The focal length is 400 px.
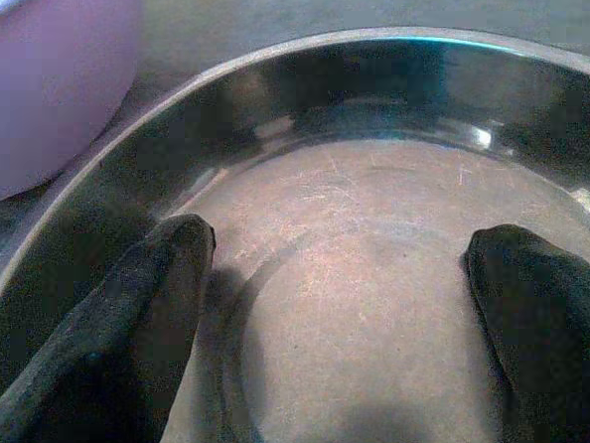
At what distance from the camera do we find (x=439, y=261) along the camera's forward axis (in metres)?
0.10

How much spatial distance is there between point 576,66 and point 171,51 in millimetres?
138

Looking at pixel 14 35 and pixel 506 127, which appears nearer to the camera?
pixel 14 35

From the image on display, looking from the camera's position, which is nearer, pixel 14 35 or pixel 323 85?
pixel 14 35

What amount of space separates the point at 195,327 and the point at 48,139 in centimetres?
6.8

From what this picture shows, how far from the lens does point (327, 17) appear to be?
0.16 m

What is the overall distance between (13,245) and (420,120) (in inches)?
4.31

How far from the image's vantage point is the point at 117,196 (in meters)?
0.11

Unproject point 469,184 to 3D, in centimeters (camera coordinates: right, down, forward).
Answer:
(4.8, -1.0, 11.0)

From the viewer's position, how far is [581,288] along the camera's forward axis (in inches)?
2.53

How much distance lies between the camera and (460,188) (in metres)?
0.11

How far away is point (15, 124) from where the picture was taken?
9.6 centimetres

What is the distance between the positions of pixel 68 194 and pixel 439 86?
0.329 ft

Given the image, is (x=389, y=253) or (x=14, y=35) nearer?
(x=14, y=35)

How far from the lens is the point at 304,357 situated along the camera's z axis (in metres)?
0.09

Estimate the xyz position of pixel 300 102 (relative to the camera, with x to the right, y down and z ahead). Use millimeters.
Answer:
(2, -35, 118)

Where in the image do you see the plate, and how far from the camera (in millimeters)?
(376, 55), 107 millimeters

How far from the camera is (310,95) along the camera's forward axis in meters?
0.12
